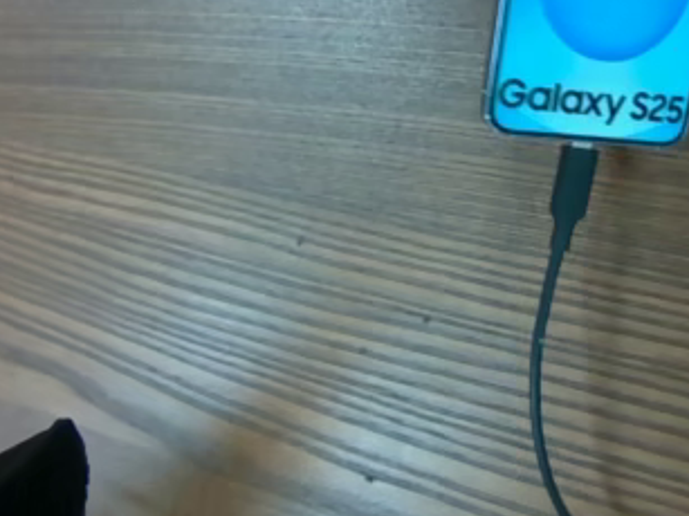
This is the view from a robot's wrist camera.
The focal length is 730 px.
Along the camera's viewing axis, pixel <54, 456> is 95 mm out.
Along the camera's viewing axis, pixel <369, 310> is 309 mm out.
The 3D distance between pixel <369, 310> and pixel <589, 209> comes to 103 mm.
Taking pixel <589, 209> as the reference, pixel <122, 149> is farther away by 100 mm.
